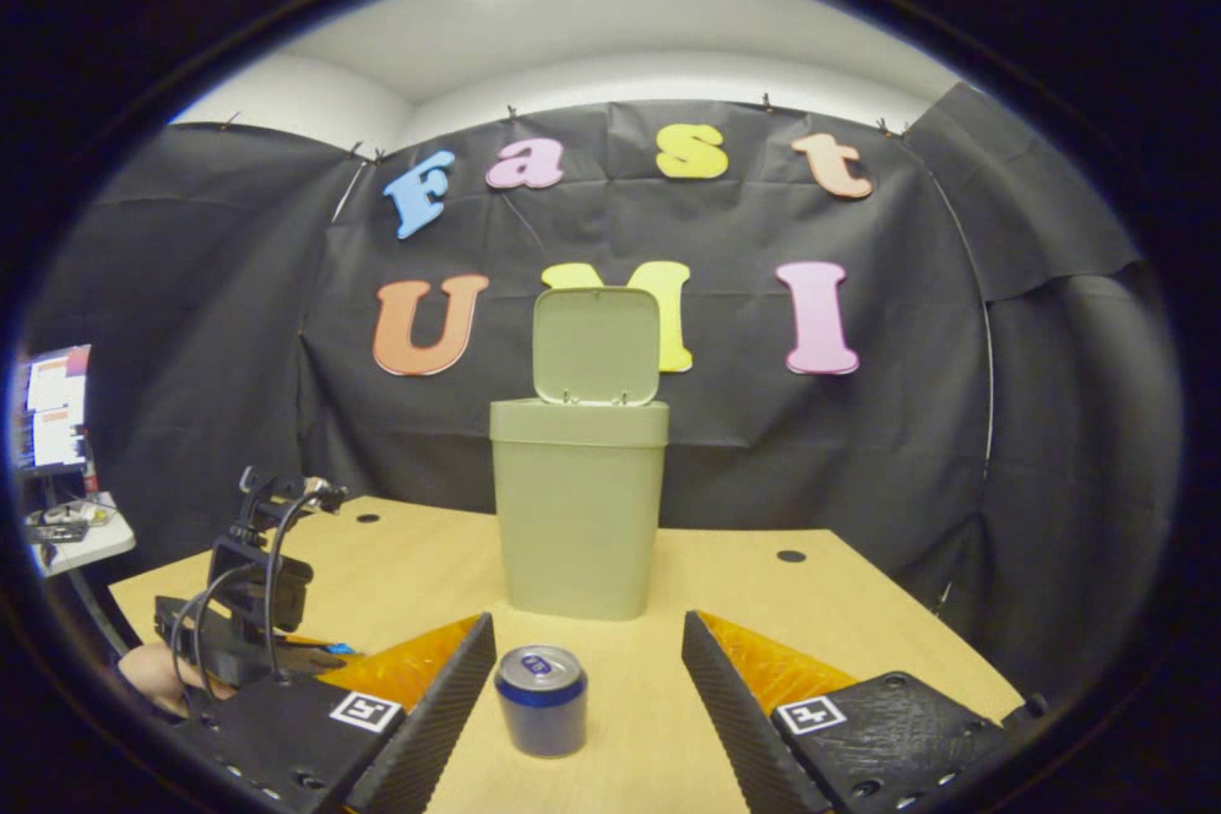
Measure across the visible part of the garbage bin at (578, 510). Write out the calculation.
Physical size ≈ 18.8 cm
Opposite edges: (493, 453), (663, 453)
Size in pixels = 663 − 493 = 170 px
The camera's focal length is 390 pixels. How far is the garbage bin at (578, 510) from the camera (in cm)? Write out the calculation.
Distance from the camera = focal length × physical size ÷ size in pixels = 390 × 18.8 ÷ 170 = 43.1 cm
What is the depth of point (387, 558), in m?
0.576
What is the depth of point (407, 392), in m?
0.889
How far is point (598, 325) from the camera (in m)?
0.564
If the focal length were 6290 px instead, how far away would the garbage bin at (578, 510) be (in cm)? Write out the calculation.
Distance from the camera = focal length × physical size ÷ size in pixels = 6290 × 18.8 ÷ 170 = 695.6 cm
